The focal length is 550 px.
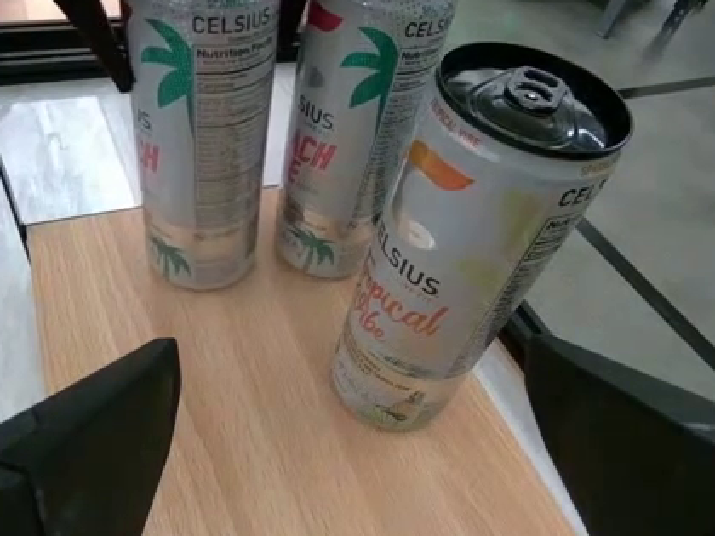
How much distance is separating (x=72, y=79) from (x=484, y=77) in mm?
420

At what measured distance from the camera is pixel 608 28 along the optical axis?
9.624ft

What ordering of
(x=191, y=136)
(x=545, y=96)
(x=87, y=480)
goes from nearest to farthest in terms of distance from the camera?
1. (x=87, y=480)
2. (x=545, y=96)
3. (x=191, y=136)

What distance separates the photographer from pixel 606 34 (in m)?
2.93

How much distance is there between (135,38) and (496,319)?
0.16 metres

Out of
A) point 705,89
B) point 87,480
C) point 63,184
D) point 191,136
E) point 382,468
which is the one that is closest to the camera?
point 87,480

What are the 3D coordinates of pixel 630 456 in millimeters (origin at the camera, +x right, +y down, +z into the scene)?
(39, 27, 83)

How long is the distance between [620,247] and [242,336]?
1732mm

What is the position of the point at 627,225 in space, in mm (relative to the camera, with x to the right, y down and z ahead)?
(859, -135, 1866)

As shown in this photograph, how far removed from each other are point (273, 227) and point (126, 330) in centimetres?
10.6

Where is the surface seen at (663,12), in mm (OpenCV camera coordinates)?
(1689, -1420, 3268)

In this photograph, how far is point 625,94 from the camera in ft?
8.25

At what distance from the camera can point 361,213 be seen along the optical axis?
0.28 meters

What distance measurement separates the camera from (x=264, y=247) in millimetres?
314

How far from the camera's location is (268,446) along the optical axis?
236 millimetres

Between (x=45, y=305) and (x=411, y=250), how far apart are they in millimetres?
187

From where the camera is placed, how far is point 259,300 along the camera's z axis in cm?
28.8

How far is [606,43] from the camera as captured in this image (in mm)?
2864

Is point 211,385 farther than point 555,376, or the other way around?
point 211,385

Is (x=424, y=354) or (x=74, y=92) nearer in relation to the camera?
(x=424, y=354)

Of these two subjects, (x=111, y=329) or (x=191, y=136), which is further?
(x=111, y=329)

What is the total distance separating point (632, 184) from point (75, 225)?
2.08 metres

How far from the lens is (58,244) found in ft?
0.92
